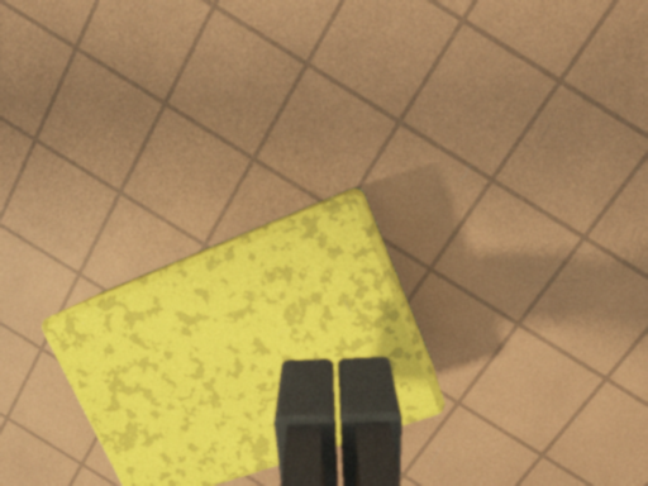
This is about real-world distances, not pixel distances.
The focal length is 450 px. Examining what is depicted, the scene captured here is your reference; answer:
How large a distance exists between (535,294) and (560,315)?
0.010m

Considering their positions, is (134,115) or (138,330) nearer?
(138,330)

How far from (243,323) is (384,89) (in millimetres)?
77

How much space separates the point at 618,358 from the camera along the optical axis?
0.137m

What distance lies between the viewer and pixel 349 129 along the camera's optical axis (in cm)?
13.4

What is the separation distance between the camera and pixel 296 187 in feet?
0.453

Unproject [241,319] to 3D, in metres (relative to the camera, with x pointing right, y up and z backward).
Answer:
(-0.021, -0.020, -0.116)

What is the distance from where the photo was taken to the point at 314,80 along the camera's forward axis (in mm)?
132

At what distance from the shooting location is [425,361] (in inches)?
4.49

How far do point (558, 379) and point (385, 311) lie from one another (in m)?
0.070

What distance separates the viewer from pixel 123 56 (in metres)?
0.137

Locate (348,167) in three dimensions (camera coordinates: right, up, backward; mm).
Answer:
(7, 23, -136)

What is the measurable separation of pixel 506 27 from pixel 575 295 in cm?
8.0

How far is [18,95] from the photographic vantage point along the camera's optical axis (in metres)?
0.142

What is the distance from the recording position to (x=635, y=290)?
133 mm

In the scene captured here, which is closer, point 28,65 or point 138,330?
point 138,330

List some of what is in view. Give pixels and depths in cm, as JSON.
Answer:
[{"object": "sponge", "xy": [228, 338], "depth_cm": 11.7}]
